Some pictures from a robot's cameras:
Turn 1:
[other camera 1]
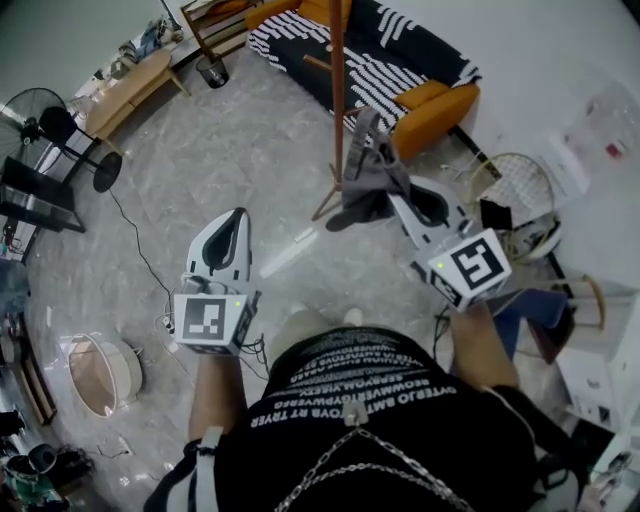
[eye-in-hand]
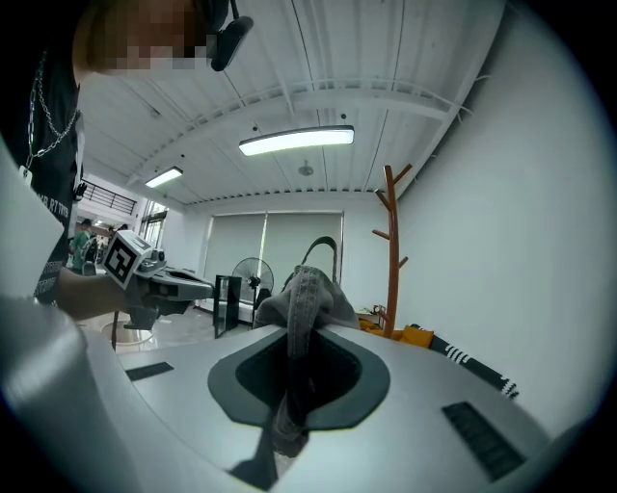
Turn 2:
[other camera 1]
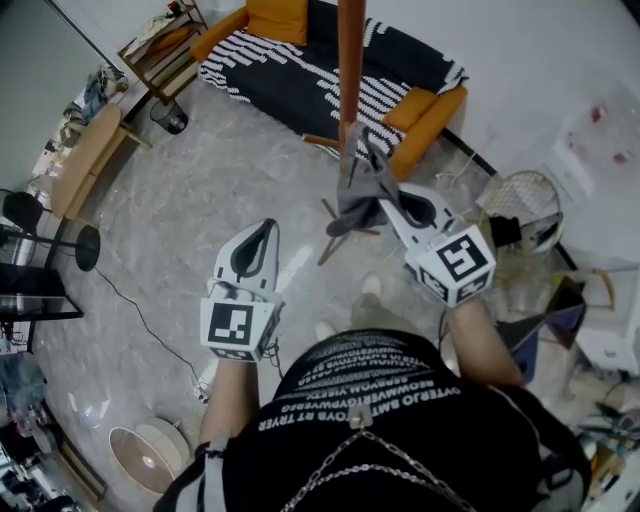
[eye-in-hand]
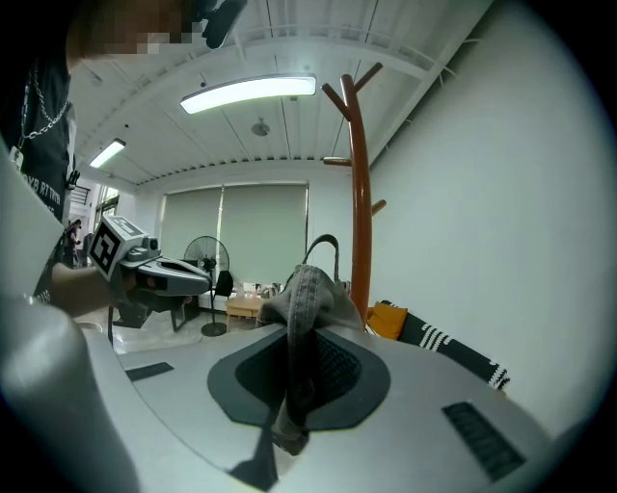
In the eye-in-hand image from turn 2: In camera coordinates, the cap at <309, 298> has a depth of 0.3 ft.
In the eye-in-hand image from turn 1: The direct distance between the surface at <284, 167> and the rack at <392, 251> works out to 7.5 ft.
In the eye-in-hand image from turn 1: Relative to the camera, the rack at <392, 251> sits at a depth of 1.5 ft.
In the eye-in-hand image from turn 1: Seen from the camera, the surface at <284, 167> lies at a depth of 7.2 ft.
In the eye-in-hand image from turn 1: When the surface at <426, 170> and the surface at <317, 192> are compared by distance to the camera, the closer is the surface at <426, 170>.
